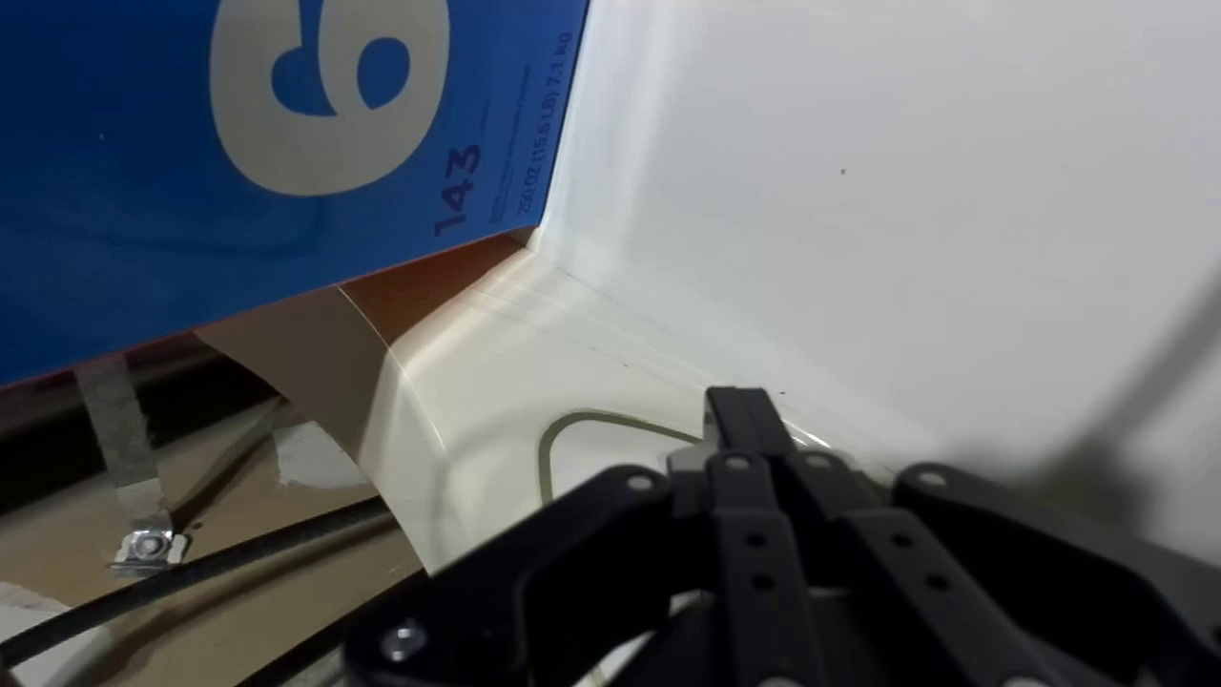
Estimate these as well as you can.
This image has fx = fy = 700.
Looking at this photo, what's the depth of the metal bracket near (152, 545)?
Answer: Roughly 24.4 inches
